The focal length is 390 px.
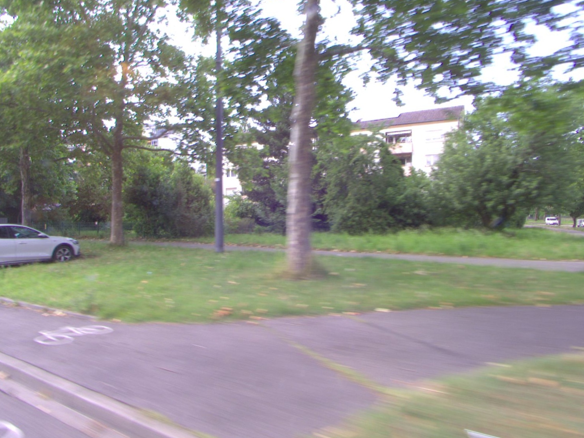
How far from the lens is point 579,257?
46.5 feet

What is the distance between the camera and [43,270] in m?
10.5

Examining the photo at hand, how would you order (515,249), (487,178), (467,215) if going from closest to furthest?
(515,249) → (487,178) → (467,215)

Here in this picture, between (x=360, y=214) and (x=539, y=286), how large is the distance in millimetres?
15181

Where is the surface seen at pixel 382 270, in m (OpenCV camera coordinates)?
(2.32, 1.27, 9.92)

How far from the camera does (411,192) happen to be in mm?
23271

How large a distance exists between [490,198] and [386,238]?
19.9 feet

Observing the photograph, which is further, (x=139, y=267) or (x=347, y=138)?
(x=347, y=138)

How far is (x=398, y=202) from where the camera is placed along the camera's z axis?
77.3 feet

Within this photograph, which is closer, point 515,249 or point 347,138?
point 347,138

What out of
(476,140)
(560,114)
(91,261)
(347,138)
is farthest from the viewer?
(476,140)

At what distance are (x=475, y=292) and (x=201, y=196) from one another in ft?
77.3

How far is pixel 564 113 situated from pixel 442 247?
701 cm

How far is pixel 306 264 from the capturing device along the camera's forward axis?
8.22 meters

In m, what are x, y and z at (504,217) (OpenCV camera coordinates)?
(12.46, -0.12, 22.90)

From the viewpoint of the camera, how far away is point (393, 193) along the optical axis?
76.6 feet

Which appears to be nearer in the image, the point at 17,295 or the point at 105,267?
the point at 17,295

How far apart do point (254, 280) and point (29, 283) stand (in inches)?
193

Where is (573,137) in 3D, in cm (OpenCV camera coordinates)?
(1711, -477, 2379)

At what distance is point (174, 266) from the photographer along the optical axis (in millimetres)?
10062

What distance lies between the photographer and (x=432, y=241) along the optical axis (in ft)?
54.2

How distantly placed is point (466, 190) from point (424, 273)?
14527 millimetres

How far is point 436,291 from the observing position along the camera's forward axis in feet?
22.9
